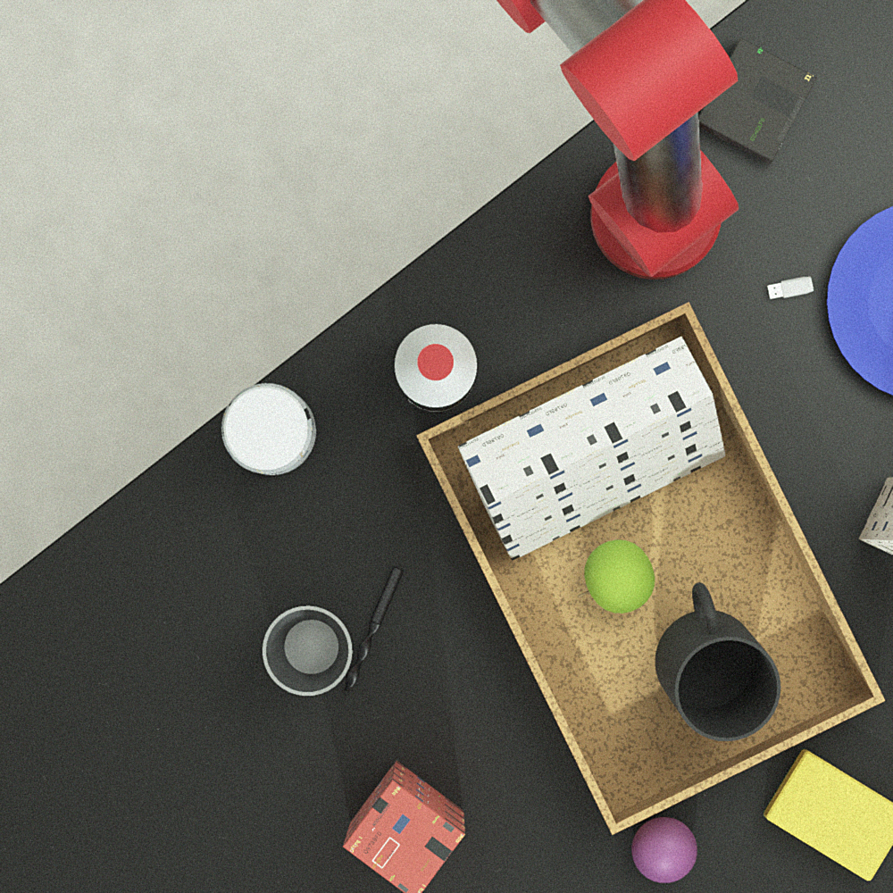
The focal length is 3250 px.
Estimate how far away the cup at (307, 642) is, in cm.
277.5
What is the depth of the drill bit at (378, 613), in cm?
283.5
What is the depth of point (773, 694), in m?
2.73
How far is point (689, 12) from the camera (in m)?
2.28
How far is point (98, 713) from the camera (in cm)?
285.2
